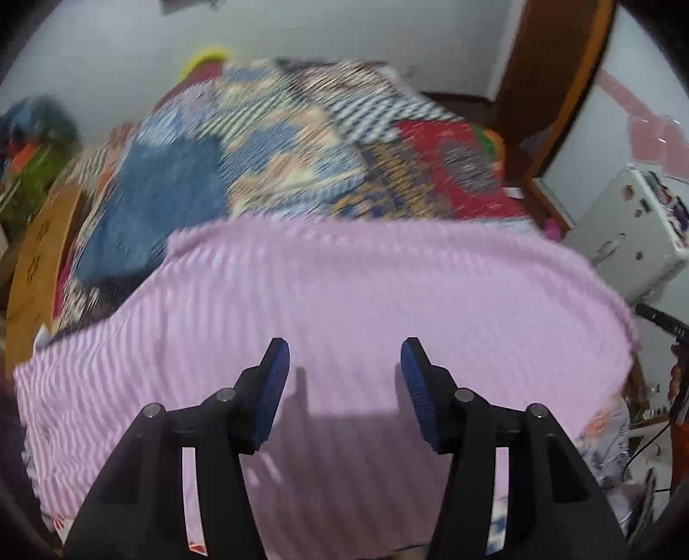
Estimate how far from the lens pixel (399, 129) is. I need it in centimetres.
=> Looks like 35.3 cm.
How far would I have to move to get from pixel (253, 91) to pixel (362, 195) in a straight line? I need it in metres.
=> Estimated: 0.421 m.
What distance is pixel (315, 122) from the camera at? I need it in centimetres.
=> Approximately 33.7 cm.
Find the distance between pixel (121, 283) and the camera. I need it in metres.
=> It's about 0.233 m away.
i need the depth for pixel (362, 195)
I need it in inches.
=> About 11.3 in from the camera.
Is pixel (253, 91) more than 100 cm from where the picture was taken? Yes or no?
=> No
